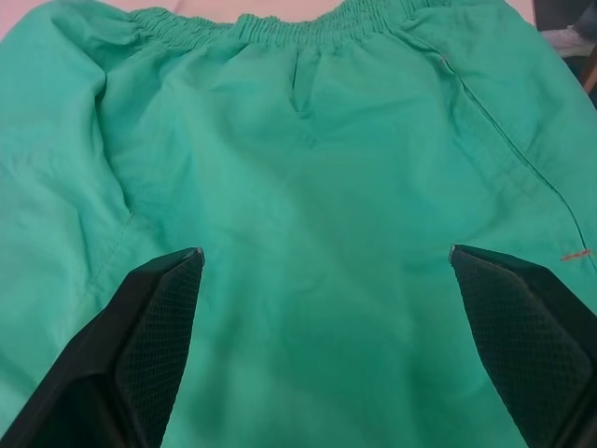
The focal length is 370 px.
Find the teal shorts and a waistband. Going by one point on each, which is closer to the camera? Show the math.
Teal shorts: at (326, 151), depth ~ 19.2 cm
Waistband: at (355, 19), depth ~ 23.9 cm
Compare the depths: 19.2 < 23.9
Closer to the camera: teal shorts
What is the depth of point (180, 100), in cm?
20.9
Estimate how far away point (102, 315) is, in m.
0.07
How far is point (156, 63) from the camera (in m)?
0.24
